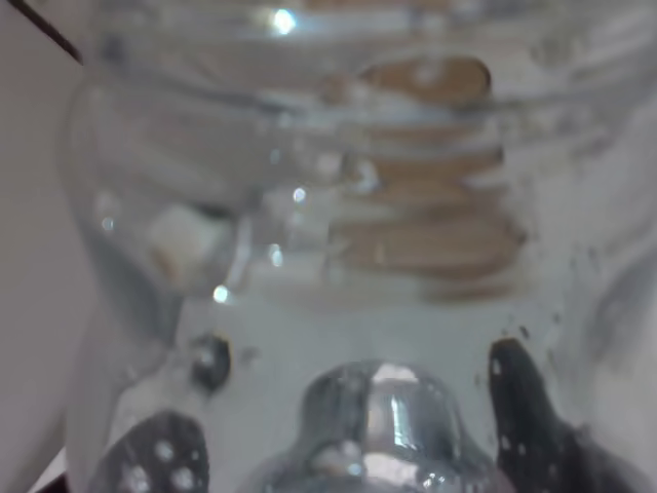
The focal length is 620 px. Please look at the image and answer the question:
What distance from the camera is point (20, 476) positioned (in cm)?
32.8
